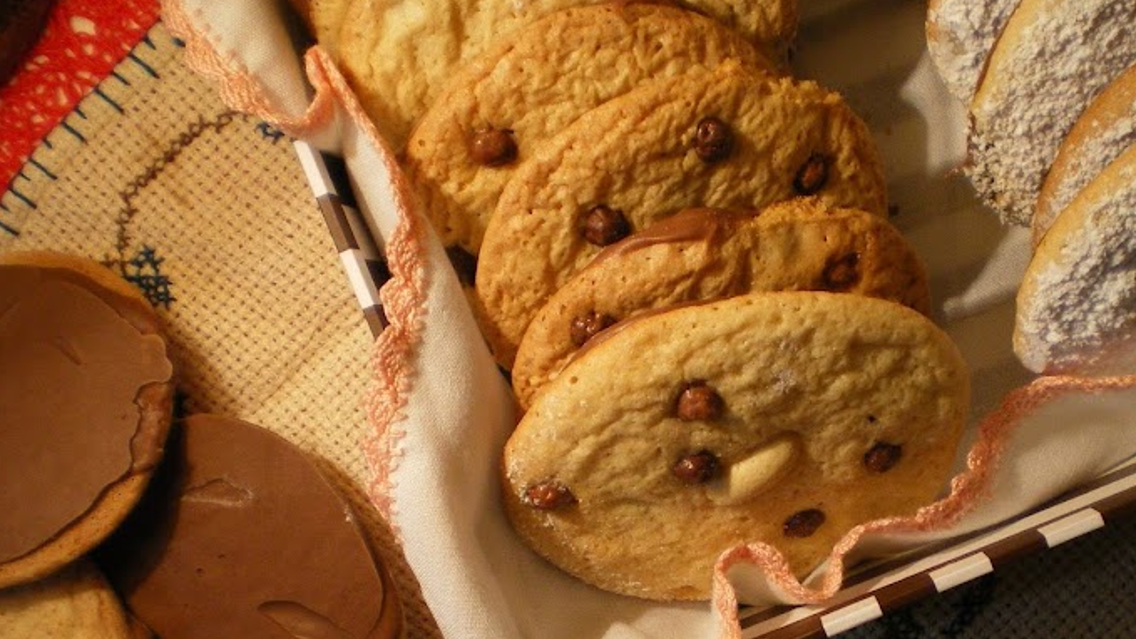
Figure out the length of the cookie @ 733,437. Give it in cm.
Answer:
7.8 centimeters
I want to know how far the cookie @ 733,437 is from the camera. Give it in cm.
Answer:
20.7 centimeters
